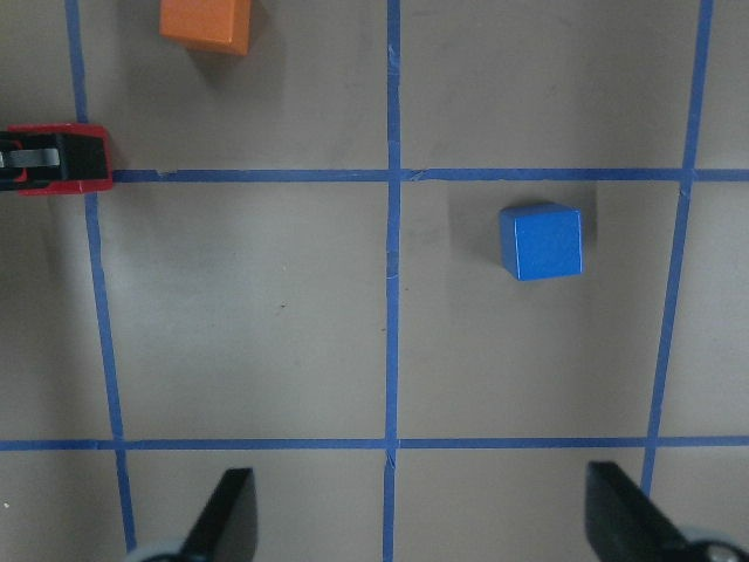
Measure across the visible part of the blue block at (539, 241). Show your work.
Real size: about 6.1 cm
Opposite edges: (501, 245), (580, 238)
Size in the image = sqrt((580 - 501)^2 + (245 - 238)^2) = 79 px
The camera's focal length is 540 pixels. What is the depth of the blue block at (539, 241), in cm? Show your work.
Distance from the camera = focal length * real size / size in the image = 540 * 6.1 / 79 = 41.7 cm
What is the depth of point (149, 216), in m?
0.446
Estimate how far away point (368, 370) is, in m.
0.479
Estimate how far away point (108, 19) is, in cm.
41.2
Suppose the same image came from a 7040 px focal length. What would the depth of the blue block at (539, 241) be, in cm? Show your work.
Distance from the camera = focal length * real size / size in the image = 7040 * 6.1 / 79 = 543.6 cm
